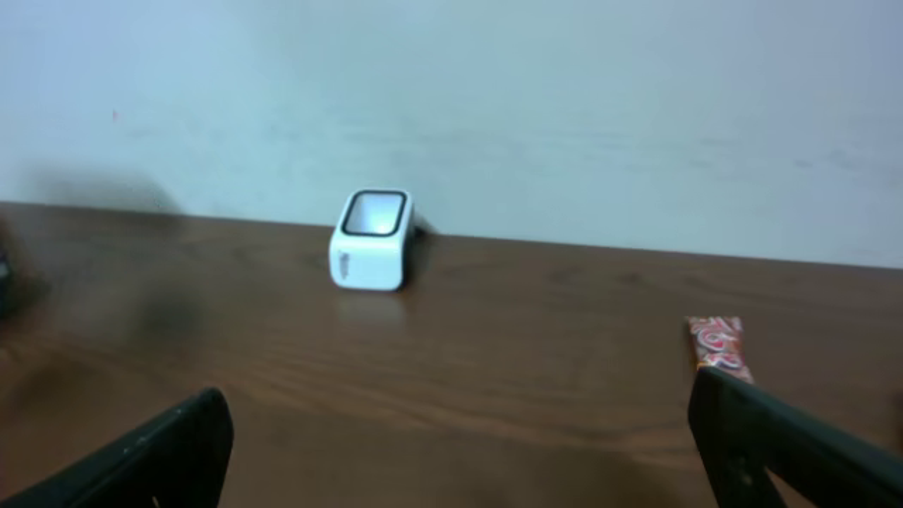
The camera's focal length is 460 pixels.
the red candy bar at pixel [716, 332] distance (gripper tips) (centimeters) = 42.5
